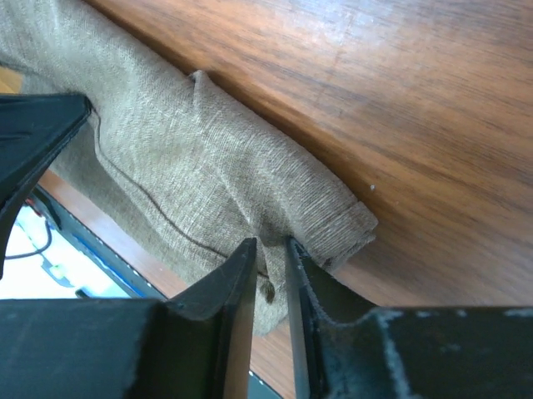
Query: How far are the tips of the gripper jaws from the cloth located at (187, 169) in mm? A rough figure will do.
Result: 51 millimeters
